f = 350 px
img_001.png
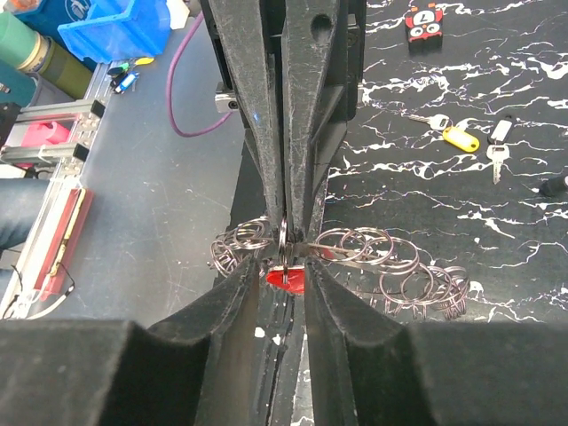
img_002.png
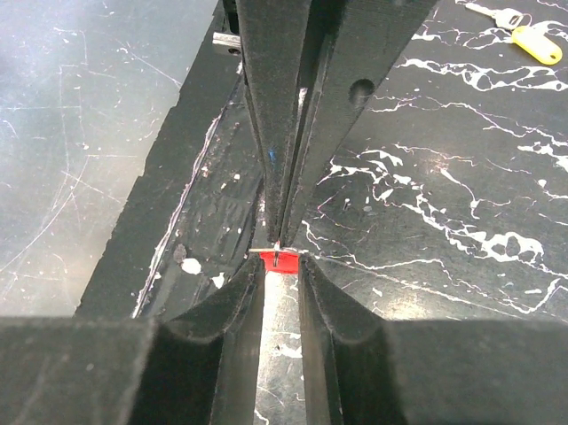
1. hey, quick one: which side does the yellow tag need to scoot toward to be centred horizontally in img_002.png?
Left
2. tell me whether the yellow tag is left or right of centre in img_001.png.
Right
